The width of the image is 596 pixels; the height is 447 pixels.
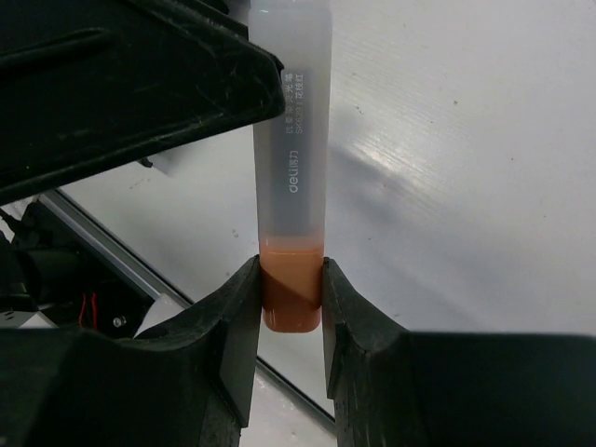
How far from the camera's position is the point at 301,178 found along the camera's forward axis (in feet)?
0.381

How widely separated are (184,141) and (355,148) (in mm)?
248

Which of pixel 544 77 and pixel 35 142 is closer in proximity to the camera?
pixel 35 142

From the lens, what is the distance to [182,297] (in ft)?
1.217

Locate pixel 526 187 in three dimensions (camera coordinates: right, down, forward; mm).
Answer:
(167, -25, 274)

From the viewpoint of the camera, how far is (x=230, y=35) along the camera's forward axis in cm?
7.6

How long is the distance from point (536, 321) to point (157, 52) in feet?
0.999

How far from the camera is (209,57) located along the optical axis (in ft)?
0.251

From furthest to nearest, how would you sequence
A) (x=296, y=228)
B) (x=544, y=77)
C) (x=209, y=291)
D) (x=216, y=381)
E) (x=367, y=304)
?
(x=209, y=291) → (x=544, y=77) → (x=296, y=228) → (x=367, y=304) → (x=216, y=381)

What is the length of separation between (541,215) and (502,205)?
28 millimetres

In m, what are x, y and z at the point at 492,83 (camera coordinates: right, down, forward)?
(0.144, -0.107, 0.281)

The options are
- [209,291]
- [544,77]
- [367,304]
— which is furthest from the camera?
[209,291]

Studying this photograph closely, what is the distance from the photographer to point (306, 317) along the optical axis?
0.139m

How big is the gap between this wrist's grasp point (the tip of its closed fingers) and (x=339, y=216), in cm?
17.5

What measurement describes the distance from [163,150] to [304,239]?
59mm

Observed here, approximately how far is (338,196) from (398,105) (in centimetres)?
9.0

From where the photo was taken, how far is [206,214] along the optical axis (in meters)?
0.361

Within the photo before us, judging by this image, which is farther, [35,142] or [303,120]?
[303,120]

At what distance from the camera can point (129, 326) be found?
1.247 ft

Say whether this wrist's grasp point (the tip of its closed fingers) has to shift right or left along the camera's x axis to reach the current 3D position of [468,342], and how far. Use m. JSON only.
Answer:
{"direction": "right", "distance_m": 0.021}

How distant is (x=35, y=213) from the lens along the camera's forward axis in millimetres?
420

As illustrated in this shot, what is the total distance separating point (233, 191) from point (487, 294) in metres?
0.238

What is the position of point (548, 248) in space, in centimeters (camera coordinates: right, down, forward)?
(18.1, 2.0, 27.0)

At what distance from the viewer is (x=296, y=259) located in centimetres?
12.9

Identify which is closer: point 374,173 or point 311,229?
point 311,229

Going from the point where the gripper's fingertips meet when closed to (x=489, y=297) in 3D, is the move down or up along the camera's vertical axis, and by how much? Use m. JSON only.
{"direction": "down", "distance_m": 0.040}

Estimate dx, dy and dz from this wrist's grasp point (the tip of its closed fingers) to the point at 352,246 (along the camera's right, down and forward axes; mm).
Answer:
(46, 3, 166)
